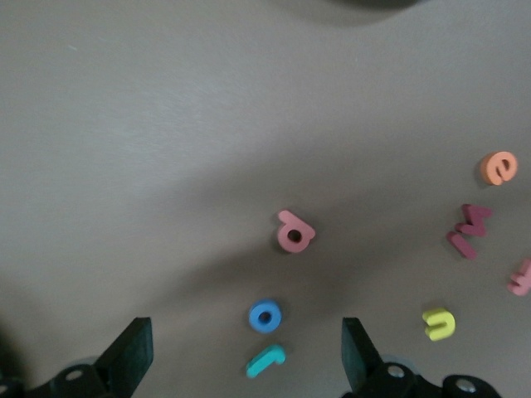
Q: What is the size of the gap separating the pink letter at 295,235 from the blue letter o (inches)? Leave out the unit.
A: 1.7
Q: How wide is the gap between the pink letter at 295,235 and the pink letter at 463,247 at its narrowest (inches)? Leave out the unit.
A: 4.5
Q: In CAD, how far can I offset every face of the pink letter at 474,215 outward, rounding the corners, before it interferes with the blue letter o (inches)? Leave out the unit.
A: 6.2
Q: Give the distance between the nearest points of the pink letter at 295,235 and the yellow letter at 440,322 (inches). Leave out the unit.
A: 4.8
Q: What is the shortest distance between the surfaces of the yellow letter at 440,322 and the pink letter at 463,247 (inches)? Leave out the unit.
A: 1.8
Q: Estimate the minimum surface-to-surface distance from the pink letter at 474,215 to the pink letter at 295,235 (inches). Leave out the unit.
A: 4.7
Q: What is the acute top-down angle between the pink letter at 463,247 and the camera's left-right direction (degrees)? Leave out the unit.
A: 42
